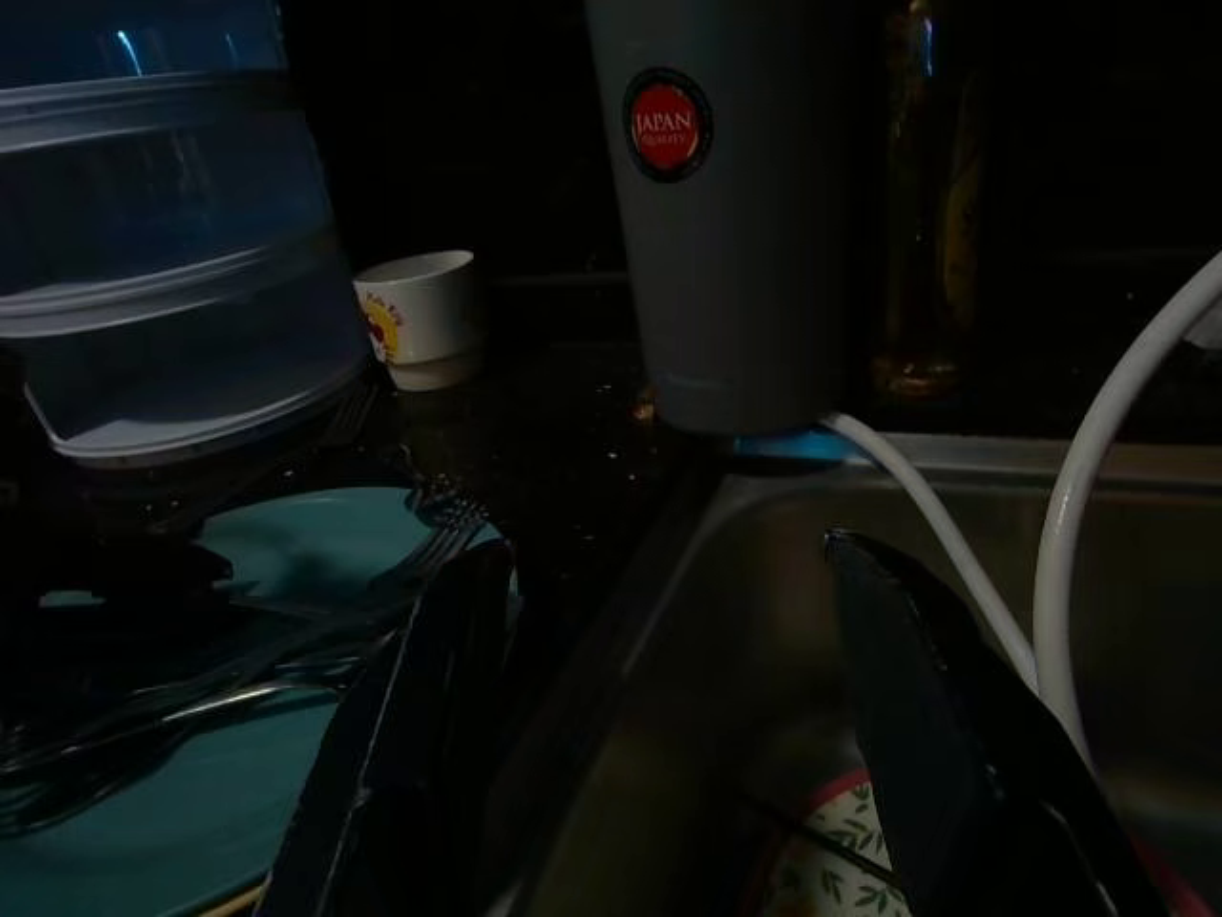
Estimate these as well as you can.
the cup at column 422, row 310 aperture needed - 79 millimetres
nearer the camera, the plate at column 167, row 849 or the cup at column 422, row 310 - the plate
